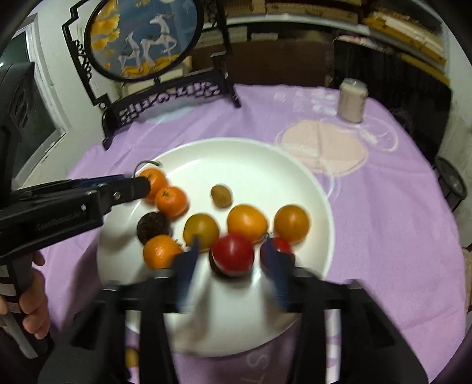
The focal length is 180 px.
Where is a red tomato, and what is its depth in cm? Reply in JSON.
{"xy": [233, 251], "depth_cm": 12.5}
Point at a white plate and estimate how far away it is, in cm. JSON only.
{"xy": [235, 316], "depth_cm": 13.0}
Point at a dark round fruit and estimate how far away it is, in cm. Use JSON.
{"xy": [153, 224], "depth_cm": 17.3}
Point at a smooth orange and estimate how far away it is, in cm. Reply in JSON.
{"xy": [159, 251], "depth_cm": 14.2}
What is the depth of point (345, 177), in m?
0.215
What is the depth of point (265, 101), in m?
0.409
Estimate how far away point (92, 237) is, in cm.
20.4
